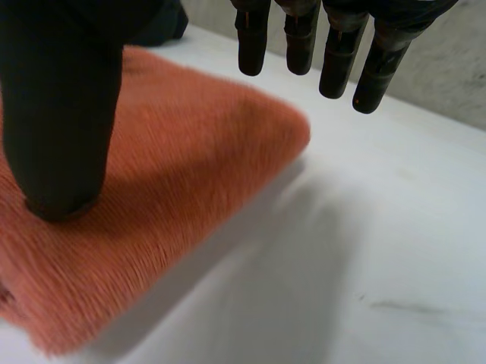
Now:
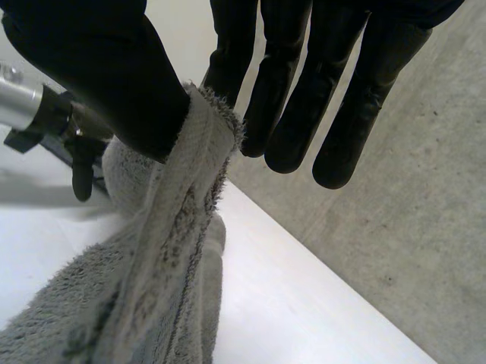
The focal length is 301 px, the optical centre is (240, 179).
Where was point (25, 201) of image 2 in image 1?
out of view
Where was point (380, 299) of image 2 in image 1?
[470, 110]
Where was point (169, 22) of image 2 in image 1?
out of view
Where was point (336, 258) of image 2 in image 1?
[398, 80]
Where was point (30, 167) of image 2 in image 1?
out of view
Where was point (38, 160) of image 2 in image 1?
out of view
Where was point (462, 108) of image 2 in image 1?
out of view
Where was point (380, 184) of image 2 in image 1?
out of view
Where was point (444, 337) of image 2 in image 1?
out of view
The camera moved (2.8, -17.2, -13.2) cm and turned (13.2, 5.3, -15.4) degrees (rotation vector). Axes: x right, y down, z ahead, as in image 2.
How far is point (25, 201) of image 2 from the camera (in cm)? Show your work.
Match in image 1: out of view, so can't triangulate
Depth by eye ≈ 44.1 cm
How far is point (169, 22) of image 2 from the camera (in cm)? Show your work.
Match in image 1: out of view, so can't triangulate
Depth by eye ≈ 83.3 cm
